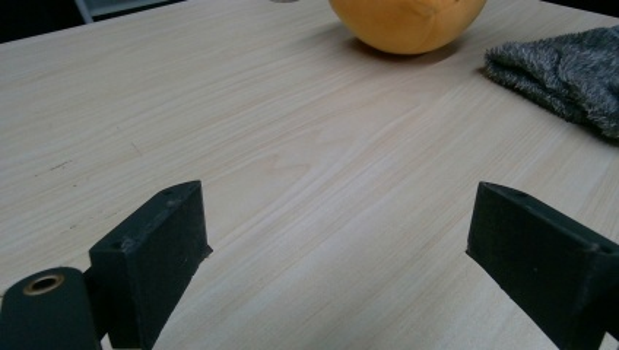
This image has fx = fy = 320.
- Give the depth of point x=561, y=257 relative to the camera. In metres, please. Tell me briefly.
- It's about 0.065 m away.
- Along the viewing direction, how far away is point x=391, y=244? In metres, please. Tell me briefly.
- It's about 0.165 m away.
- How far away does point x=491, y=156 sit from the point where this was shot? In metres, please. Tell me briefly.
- That's 0.211 m.
